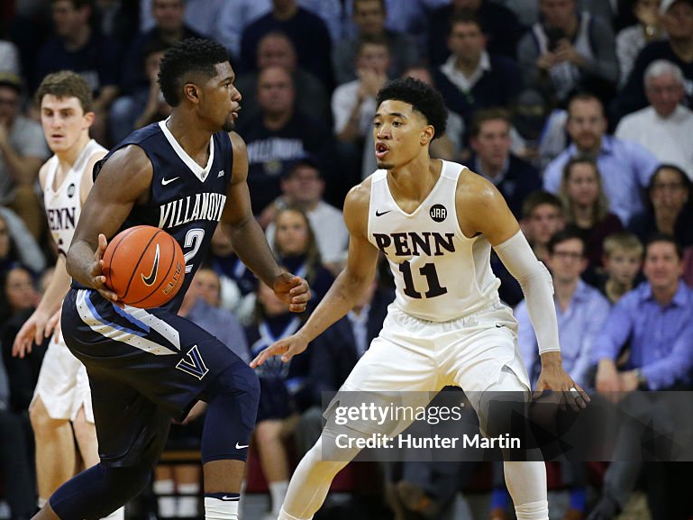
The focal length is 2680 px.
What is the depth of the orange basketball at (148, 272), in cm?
864.1
